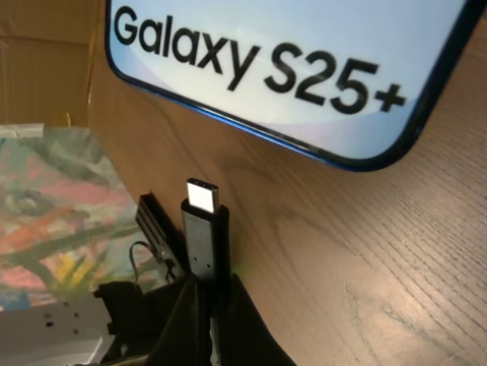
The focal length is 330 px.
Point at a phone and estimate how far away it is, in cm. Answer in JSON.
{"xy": [321, 72], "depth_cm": 5.5}
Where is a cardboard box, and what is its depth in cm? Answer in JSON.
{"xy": [7, 46], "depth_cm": 66.1}
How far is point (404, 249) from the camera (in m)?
0.254
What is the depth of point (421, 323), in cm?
25.0
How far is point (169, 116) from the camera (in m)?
0.514
